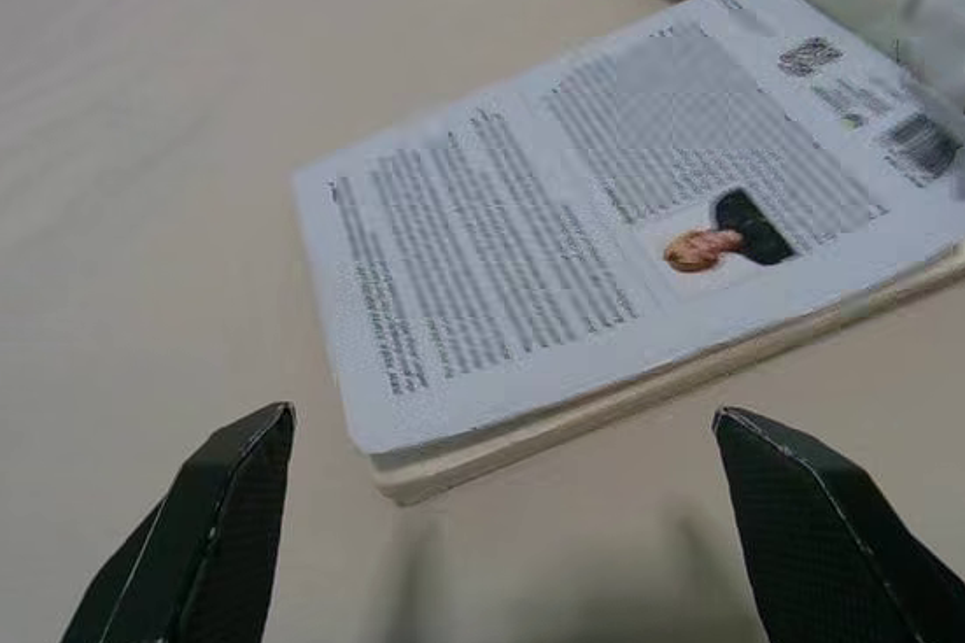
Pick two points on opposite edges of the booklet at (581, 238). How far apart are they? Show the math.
Actual span ≈ 20.4 cm
Edges: (327, 343), (933, 95)
Span in the image = √((933 - 327)² + (343 - 95)²) = 655 px
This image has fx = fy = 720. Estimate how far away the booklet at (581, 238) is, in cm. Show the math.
Depth = focal length × actual span / span in the image = 720 × 20.4 / 655 = 22.4 cm
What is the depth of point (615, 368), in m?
0.204
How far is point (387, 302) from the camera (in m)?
0.237
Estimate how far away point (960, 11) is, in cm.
20.4
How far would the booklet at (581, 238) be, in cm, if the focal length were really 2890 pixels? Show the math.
Depth = focal length × actual span / span in the image = 2890 × 20.4 / 655 = 90.0 cm
